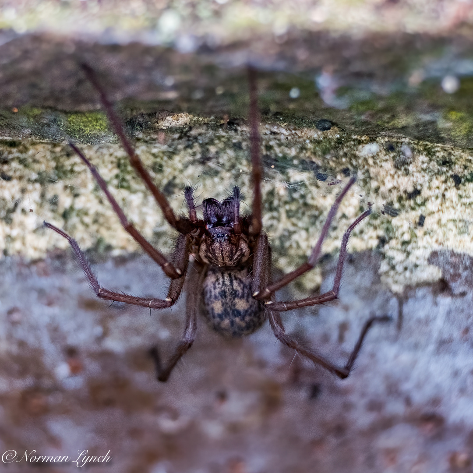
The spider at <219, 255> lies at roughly 9 centimetres from the camera.
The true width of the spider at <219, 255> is 5 centimetres.
